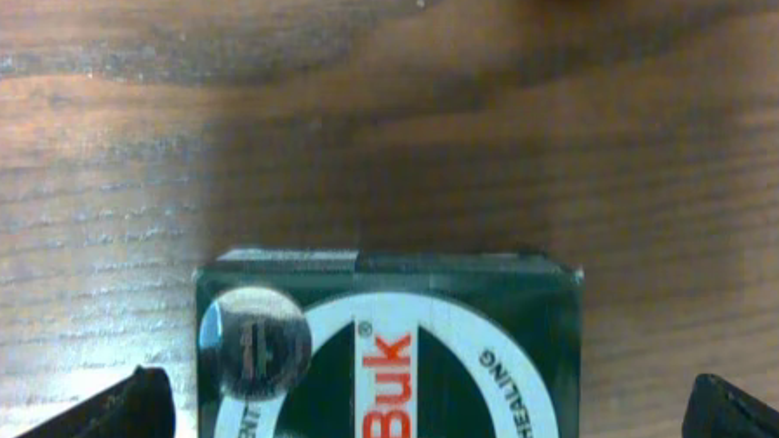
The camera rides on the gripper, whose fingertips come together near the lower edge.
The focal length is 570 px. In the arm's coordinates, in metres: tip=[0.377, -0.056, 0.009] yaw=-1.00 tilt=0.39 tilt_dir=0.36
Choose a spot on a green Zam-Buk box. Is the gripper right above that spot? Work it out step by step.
Green Zam-Buk box: pixel (419, 431)
Going straight down, the gripper lands at: (426, 418)
Gap right in the picture ≈ -0.001 m
Gap up in the picture ≈ 0.001 m
Picture right, in the arm's axes = (cos(yaw), sin(yaw)) = (cos(-1.00), sin(-1.00)) = (0.540, -0.841)
Picture up, in the arm's axes = (-sin(yaw), cos(yaw)) = (0.841, 0.540)
Move = gap right × picture right + gap up × picture up = -0.001 × (0.540, -0.841) + 0.001 × (0.841, 0.540) = (0.000, 0.001) m
Target = tip + move = (0.377, -0.056) + (0.000, 0.001) = (0.377, -0.055) m
Distance to move = √(0.000² + 0.001²) = 0.001 m
Lined up (within 0.02 m)? 0.001 < 0.02, so yes
